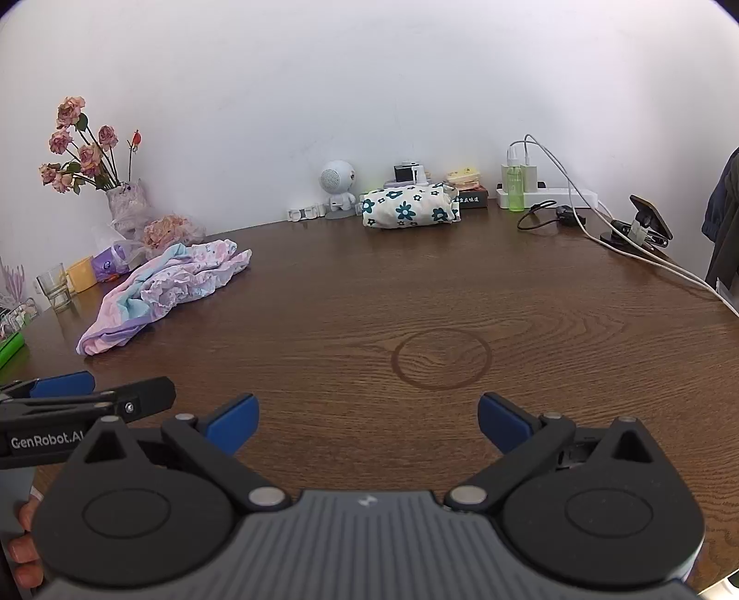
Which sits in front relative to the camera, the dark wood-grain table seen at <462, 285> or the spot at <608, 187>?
The dark wood-grain table seen at <462, 285>
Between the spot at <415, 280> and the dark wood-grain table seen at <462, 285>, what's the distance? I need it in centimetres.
Approximately 5.6 centimetres
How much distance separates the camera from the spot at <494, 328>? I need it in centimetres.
Approximately 28.0 centimetres
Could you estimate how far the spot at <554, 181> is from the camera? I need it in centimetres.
Approximately 67.7 centimetres
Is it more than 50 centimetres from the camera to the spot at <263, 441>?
No
